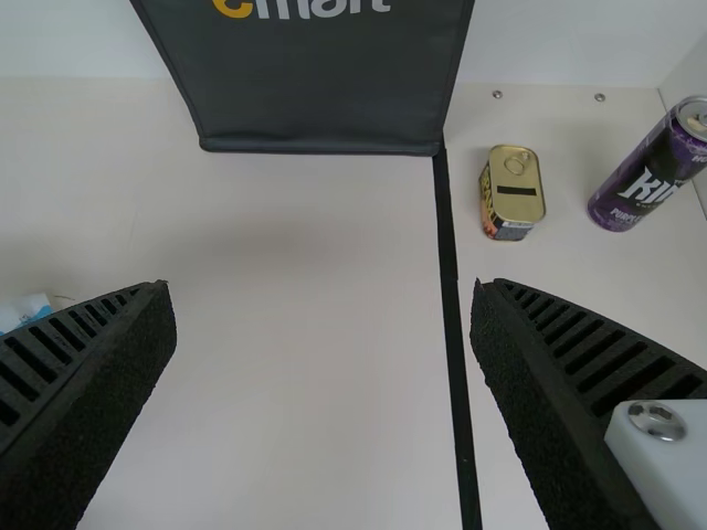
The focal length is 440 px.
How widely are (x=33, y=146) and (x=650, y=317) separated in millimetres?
757

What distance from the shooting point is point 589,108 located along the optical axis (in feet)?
1.928

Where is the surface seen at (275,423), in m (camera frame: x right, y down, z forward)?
(-0.074, 0.150, 0.409)

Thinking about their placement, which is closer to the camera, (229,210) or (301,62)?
(301,62)

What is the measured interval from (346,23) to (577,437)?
1.338 ft

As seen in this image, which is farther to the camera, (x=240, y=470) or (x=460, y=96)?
(x=460, y=96)

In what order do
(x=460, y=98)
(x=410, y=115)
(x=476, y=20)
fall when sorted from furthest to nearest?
(x=460, y=98) > (x=476, y=20) > (x=410, y=115)

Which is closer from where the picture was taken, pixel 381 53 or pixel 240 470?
pixel 240 470

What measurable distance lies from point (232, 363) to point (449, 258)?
0.840 ft

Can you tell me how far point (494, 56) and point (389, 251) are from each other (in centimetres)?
30.9

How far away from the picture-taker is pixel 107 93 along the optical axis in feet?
1.914

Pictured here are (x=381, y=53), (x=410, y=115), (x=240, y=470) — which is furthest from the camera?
(x=410, y=115)

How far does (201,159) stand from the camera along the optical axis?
53.8 centimetres

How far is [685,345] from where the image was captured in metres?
0.450

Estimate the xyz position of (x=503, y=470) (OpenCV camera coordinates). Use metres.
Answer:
(0.137, 0.190, 0.395)

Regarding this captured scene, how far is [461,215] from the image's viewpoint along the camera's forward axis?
0.509 meters

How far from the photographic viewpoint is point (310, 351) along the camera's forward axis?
17.26 inches

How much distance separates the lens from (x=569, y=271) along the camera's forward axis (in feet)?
1.581

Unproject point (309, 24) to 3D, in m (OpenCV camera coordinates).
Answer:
(-0.040, -0.217, 0.391)

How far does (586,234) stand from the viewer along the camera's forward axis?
50.2cm

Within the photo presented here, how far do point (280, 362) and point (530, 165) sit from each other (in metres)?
0.349

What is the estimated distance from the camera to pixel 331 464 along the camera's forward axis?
0.395 m

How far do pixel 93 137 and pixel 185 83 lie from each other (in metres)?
0.185
